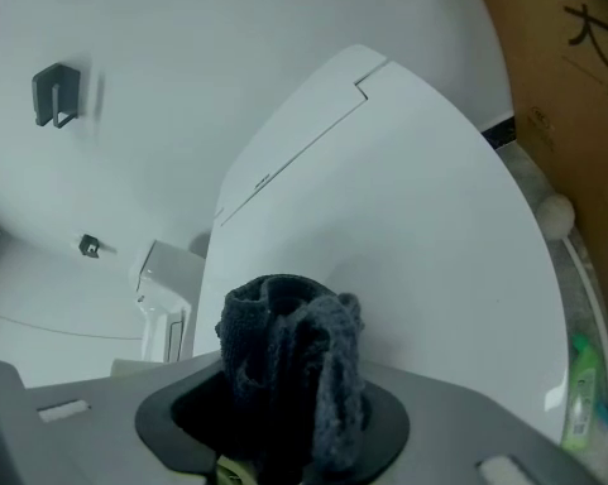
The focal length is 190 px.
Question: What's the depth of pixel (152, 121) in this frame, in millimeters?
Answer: ~388 millimeters

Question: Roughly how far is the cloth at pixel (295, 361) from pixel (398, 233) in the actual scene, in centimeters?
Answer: ~8.4 centimeters

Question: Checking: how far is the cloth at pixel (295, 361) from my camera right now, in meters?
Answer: ~0.068 meters

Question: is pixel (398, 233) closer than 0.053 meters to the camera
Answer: no

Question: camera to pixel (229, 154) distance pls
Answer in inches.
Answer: ~20.5 inches

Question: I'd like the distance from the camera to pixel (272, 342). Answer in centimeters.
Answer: ~7.0 centimeters

